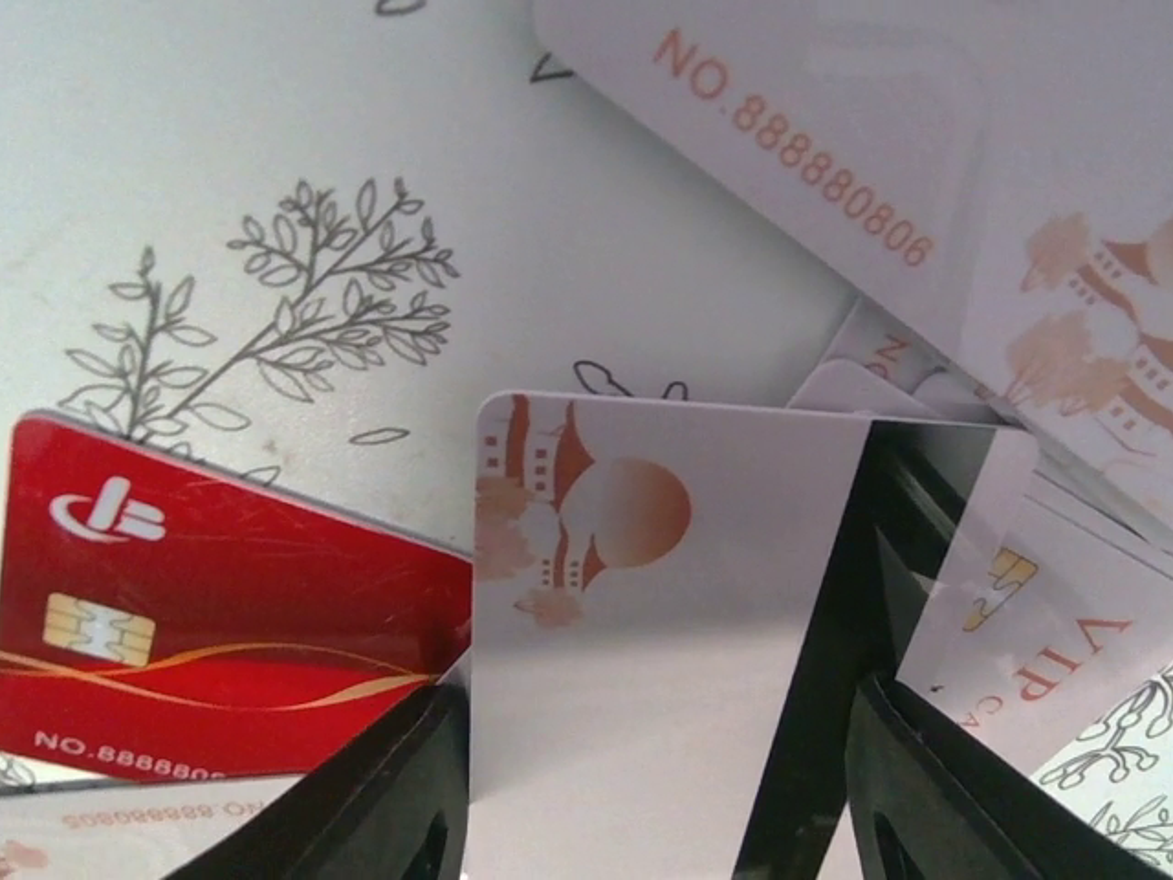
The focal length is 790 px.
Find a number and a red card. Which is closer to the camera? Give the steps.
Number: at (748, 114), depth ≈ 6.0 cm
Red card: at (224, 622), depth ≈ 8.8 cm
Compare the depths: 6.0 < 8.8
Answer: number
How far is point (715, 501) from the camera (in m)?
0.079
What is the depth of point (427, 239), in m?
0.067
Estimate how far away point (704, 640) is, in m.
0.088
